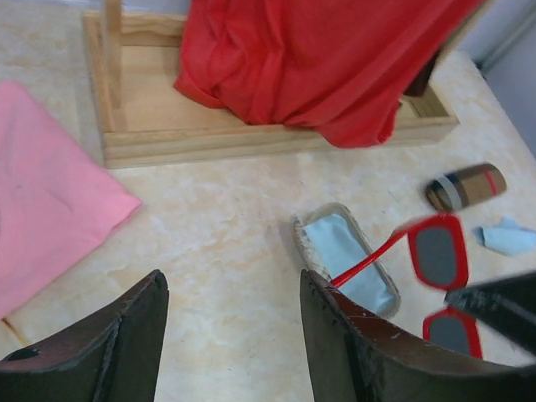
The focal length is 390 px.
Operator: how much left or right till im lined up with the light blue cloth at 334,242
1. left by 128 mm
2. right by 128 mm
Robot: 2. right by 128 mm
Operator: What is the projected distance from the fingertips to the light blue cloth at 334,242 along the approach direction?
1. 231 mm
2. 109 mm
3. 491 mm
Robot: 1. 231 mm
